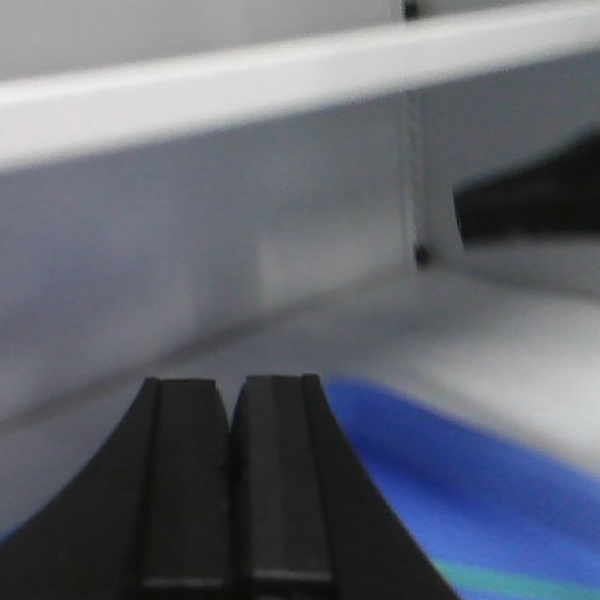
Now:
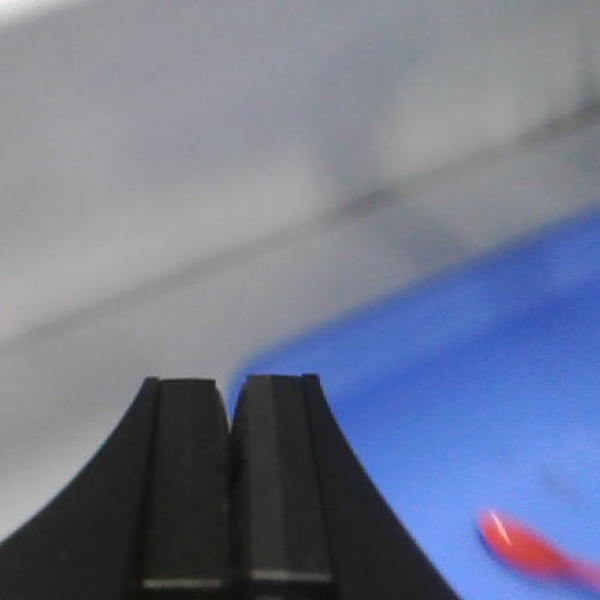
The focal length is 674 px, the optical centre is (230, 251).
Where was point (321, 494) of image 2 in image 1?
on the gripper
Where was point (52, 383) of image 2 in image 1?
out of view
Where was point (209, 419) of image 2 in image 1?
on the gripper
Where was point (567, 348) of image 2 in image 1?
hidden
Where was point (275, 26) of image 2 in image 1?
[5, 248]
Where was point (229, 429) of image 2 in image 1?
on the gripper
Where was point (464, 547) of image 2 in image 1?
out of view
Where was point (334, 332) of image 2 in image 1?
hidden
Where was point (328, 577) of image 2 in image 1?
on the gripper
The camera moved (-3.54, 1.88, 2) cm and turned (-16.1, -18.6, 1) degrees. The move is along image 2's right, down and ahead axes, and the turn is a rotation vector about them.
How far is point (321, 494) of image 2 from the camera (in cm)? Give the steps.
In image 1: it moves with the camera, so can't triangulate
Depth: about 8.3 cm
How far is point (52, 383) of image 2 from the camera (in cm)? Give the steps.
In image 1: out of view, so can't triangulate
Depth: about 48.4 cm
